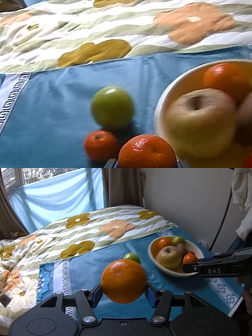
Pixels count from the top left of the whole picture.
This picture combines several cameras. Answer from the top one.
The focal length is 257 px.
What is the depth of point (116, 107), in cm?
30.8
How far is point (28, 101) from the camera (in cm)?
41.2
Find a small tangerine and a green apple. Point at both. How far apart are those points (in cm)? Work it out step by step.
Small tangerine: at (101, 145), depth: about 28.8 cm
Green apple: at (112, 107), depth: about 30.8 cm
Difference in the image plane: about 4.4 cm
Depth difference = 30.8 - 28.8 = 2.0 cm
Straight-line distance = sqrt(difference in the image plane^2 + depth difference^2) = sqrt(4.4^2 + 2.0^2) = 4.8 cm
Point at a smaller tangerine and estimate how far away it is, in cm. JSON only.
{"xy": [147, 162], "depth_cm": 13.0}
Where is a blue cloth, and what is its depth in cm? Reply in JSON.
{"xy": [46, 114], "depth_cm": 38.0}
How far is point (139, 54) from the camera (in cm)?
78.7
